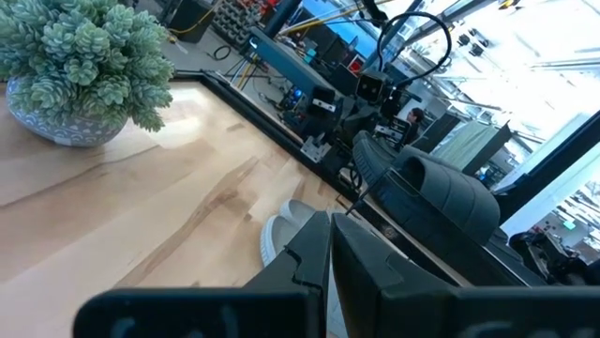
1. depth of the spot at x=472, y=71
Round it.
4.6 m
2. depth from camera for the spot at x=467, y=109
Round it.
4.7 m
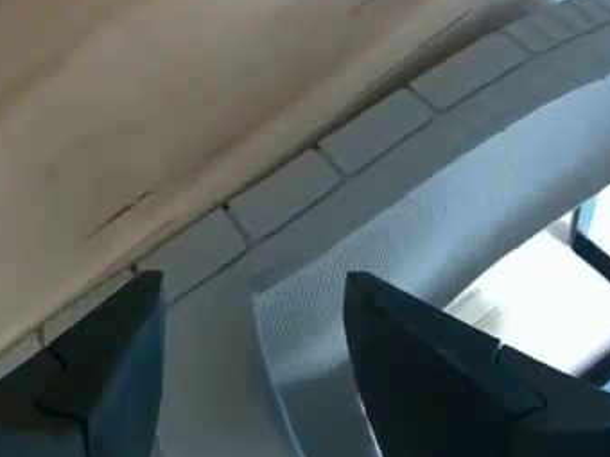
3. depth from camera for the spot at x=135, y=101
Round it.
0.1 m
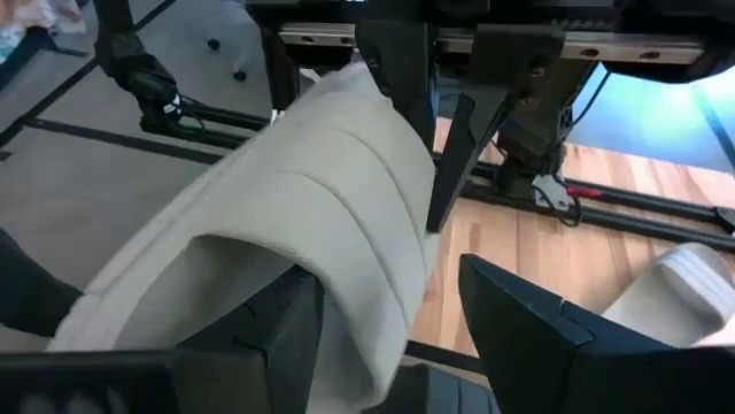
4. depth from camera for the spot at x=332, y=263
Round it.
0.1 m
